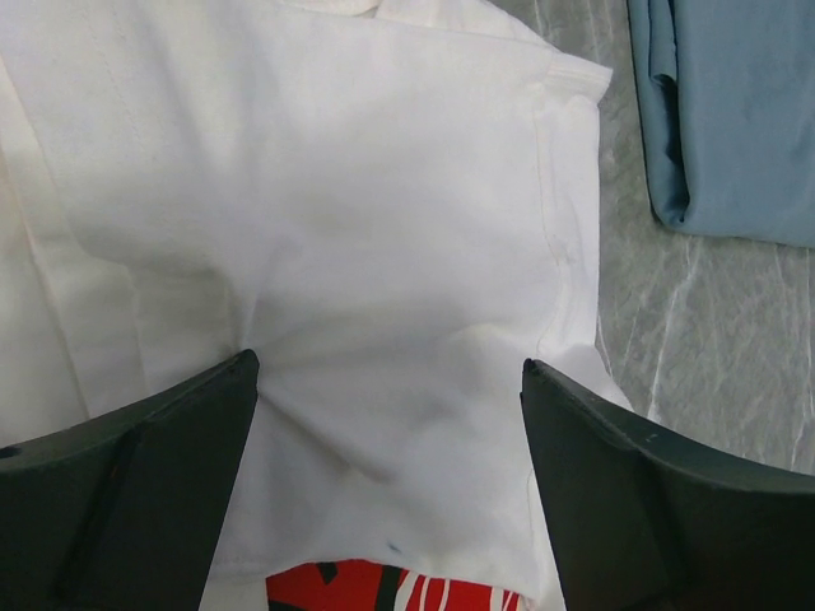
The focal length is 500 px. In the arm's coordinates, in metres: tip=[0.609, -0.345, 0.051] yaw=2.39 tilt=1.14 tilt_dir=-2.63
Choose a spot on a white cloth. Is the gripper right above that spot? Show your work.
White cloth: pixel (352, 197)
Spot straight below the gripper: (348, 370)
Offset right in the image ≈ -0.004 m
Offset up in the image ≈ 0.058 m
Image right, in the arm's axes = (cos(yaw), sin(yaw)) = (cos(2.39), sin(2.39)) = (-0.731, 0.683)
Image up, in the arm's axes = (-sin(yaw), cos(yaw)) = (-0.683, -0.731)
Move = offset right × image right + offset up × image up = -0.004 × (-0.731, 0.683) + 0.058 × (-0.683, -0.731) = (-0.037, -0.045) m
New position = tip + move = (0.609, -0.345) + (-0.037, -0.045) = (0.572, -0.390) m
Distance to move = √((-0.037)² + (-0.045)²) = 0.058 m
Lined up (within 0.02 m)? 0.058 ≥ 0.02, so no
